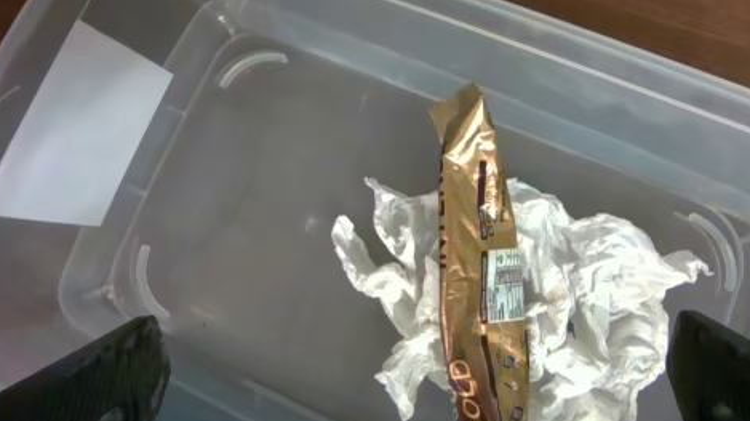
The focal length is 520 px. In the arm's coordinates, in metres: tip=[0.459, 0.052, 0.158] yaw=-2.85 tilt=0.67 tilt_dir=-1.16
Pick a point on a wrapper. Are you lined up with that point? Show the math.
Wrapper: at (472, 237)
Where the gripper would land if it went straight down: (444, 301)
Gap right in the image ≈ 0.012 m
Gap up in the image ≈ 0.025 m
Image right, in the arm's axes = (cos(yaw), sin(yaw)) = (cos(-2.85), sin(-2.85)) = (-0.958, -0.287)
Image up, in the arm's axes = (-sin(yaw), cos(yaw)) = (0.287, -0.958)
Move = gap right · image right + gap up · image up = 0.012 · (-0.958, -0.287) + 0.025 · (0.287, -0.958) = (-0.004, -0.027) m
New position = tip + move = (0.459, 0.052) + (-0.004, -0.027) = (0.455, 0.025) m
Distance to move = √((-0.004)² + (-0.027)²) = 0.027 m
Lined up (within 0.02 m)? 0.027 ≥ 0.02, so no
